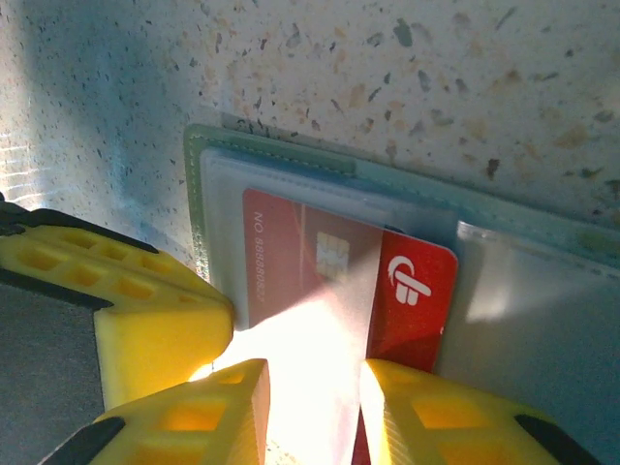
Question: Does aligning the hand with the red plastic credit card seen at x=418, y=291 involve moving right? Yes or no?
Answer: Yes

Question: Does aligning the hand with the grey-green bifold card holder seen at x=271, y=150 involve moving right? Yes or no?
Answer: No

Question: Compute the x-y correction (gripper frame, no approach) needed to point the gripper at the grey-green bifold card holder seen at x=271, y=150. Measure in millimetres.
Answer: 12 mm to the left / 48 mm up

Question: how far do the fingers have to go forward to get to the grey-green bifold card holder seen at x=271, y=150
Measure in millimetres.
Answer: Approximately 33 mm

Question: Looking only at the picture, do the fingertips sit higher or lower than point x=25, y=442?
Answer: Higher

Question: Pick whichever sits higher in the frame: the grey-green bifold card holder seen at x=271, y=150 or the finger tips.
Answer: The grey-green bifold card holder seen at x=271, y=150

